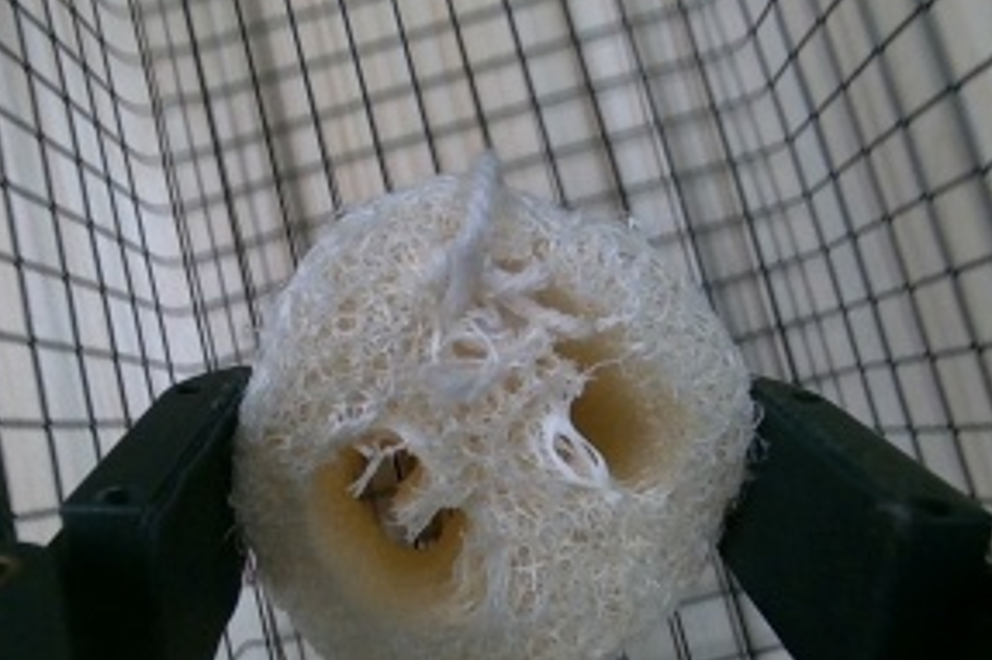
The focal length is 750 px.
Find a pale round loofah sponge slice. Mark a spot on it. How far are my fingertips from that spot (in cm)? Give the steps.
Where the fingertips would meet: at (469, 406), depth: about 11.2 cm
Pale round loofah sponge slice: at (496, 423), depth: about 7.2 cm
Ahead = object depth - fingertip depth = 7.2 - 11.2 = -4.0 cm
Right of the fingertips: about -0.1 cm
Down from the fingertips: about -0.1 cm
Straight-line distance = sqrt(ahead^2 + right^2 + down^2) = sqrt((-4.0)^2 + (-0.1)^2 + (-0.1)^2) = 4.0 cm
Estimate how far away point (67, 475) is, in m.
0.180
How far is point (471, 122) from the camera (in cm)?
17.7
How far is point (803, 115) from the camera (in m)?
0.169
